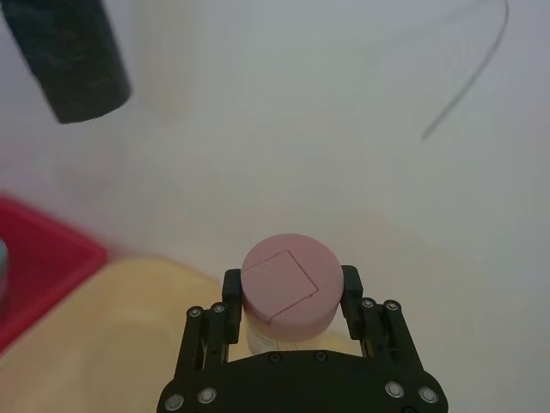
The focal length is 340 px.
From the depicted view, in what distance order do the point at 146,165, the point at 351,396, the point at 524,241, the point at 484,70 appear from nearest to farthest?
the point at 351,396 → the point at 484,70 → the point at 524,241 → the point at 146,165

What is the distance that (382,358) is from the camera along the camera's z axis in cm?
12.4

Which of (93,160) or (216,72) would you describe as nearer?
(216,72)

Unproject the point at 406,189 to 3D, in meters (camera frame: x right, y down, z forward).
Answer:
(0.109, -0.014, 0.285)

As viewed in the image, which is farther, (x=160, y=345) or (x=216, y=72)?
(x=160, y=345)

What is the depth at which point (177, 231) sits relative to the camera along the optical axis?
36.9 cm

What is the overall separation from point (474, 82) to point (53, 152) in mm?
412

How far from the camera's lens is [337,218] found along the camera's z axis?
311 millimetres

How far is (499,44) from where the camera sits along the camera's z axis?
0.759ft

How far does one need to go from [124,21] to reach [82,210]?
215 mm

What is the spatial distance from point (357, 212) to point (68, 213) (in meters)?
0.333

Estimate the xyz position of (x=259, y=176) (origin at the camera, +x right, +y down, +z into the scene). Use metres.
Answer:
(-0.015, -0.028, 0.315)

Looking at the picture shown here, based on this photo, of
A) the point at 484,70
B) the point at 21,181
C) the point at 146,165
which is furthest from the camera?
the point at 21,181

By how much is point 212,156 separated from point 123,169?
0.108 m

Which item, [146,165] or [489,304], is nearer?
[489,304]

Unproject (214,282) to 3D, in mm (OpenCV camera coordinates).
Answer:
(-67, 82, 362)

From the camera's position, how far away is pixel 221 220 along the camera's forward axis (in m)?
0.347

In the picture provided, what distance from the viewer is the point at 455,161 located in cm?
26.8

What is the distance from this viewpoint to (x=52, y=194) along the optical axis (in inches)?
15.46

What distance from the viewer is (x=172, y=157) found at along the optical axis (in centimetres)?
33.3

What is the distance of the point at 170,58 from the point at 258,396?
11.07 inches

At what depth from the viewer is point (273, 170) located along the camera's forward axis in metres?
0.309

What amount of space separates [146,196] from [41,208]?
15.8 cm
